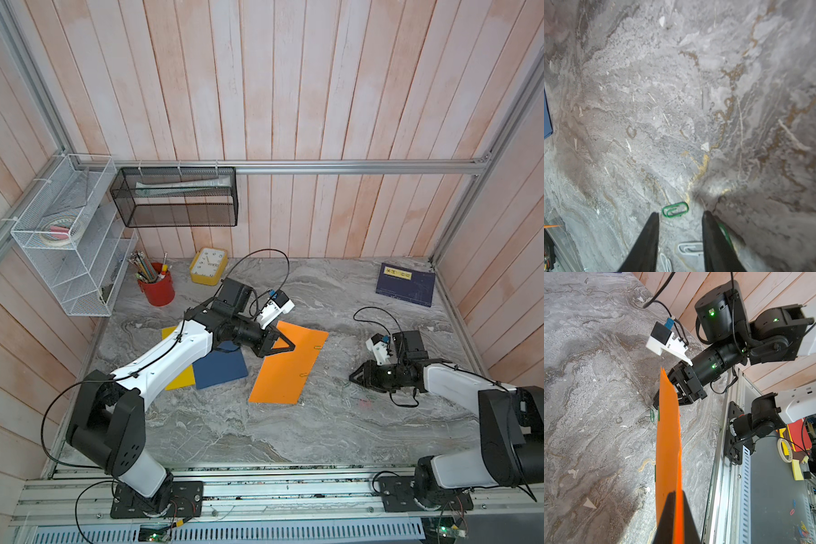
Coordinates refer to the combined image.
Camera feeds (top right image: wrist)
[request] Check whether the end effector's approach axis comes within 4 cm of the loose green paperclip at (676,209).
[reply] Yes.
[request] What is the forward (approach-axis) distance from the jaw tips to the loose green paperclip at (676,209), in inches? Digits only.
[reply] 0.8
